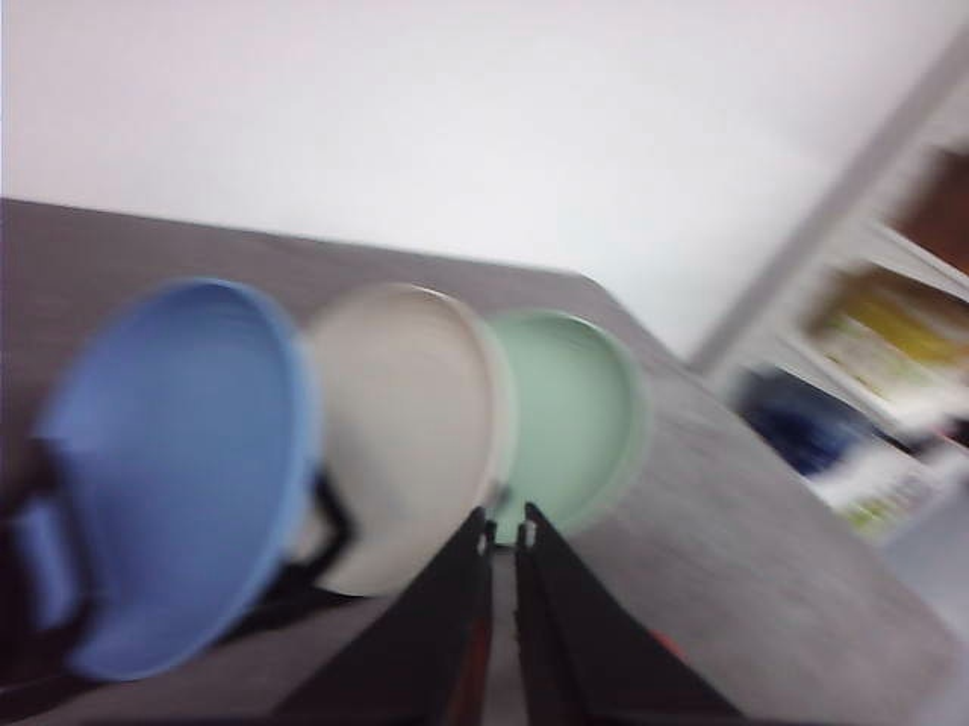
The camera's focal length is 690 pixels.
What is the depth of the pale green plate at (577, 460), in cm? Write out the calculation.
Actual size ≈ 18.5 cm
Edges: (567, 316), (570, 530)
Apparent size = √((570 - 567)² + (530 - 316)²) = 214 px
Distance = focal length × actual size / apparent size = 690 × 18.5 / 214 = 59.6 cm
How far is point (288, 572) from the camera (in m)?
0.44
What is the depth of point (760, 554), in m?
0.77
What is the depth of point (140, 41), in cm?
60.7
